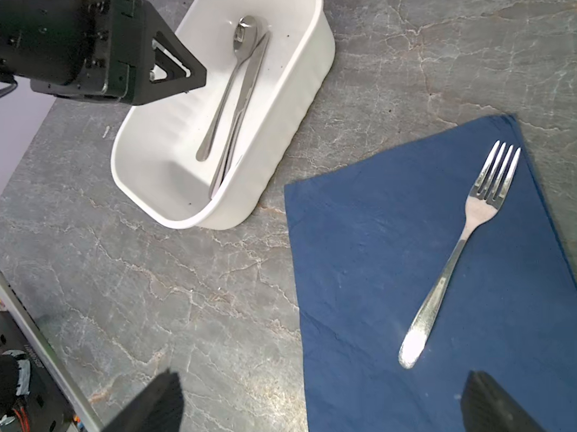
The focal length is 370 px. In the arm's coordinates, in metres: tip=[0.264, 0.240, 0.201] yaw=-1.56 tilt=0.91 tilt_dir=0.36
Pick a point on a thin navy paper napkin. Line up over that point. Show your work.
Thin navy paper napkin: pixel (369, 311)
Spot straight below the gripper: (427, 356)
Gap right in the image ≈ -0.040 m
Gap up in the image ≈ 0.028 m
Image right, in the arm's axes = (cos(yaw), sin(yaw)) = (cos(-1.56), sin(-1.56)) = (0.011, -1.000)
Image up, in the arm's axes = (-sin(yaw), cos(yaw)) = (1.000, 0.011)
Move = gap right * image right + gap up * image up = -0.040 * (0.011, -1.000) + 0.028 * (1.000, 0.011) = (0.028, 0.040) m
Goal = tip + move = (0.264, 0.240) + (0.028, 0.040) = (0.292, 0.280) m
Distance to move = sqrt(0.028^2 + 0.040^2) = 0.049 m
Lined up before moving (within 0.02 m)? 0.049 >= 0.02, so no
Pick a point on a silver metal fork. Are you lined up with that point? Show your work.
Silver metal fork: pixel (458, 249)
Spot straight below the gripper: (427, 356)
Gap right in the image ≈ 0.031 m
Gap up in the image ≈ 0.067 m
Image right, in the arm's axes = (cos(yaw), sin(yaw)) = (cos(-1.56), sin(-1.56)) = (0.011, -1.000)
Image up, in the arm's axes = (-sin(yaw), cos(yaw)) = (1.000, 0.011)
Move = gap right * image right + gap up * image up = 0.031 * (0.011, -1.000) + 0.067 * (1.000, 0.011) = (0.067, -0.030) m
Goal = tip + move = (0.264, 0.240) + (0.067, -0.030) = (0.331, 0.210) m
Distance to move = sqrt(0.067^2 + (-0.030)^2) = 0.073 m
Lined up (within 0.02 m)? 0.073 >= 0.02, so no
